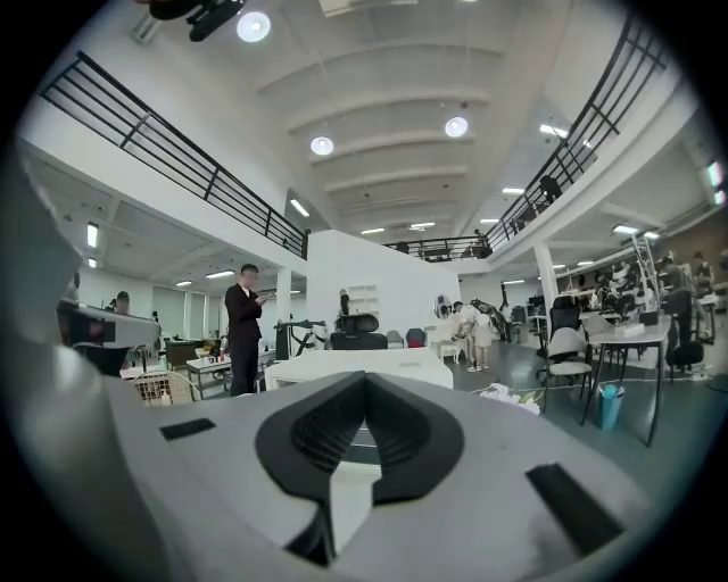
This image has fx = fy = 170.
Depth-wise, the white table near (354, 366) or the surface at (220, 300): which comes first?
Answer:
the white table near (354, 366)
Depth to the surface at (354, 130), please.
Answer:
about 405 centimeters
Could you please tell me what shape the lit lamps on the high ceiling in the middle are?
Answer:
They are round.
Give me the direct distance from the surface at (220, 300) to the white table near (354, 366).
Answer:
about 913 centimeters
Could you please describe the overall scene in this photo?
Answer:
This is a wide fisheye view of a large, bright indoor workspace with white walls and upper walkways lined by dark railings. Several people, tables and chairs are spread around the floor, and a person in dark clothes stands on the left. A grey device with black gripper fingers fills the foreground.
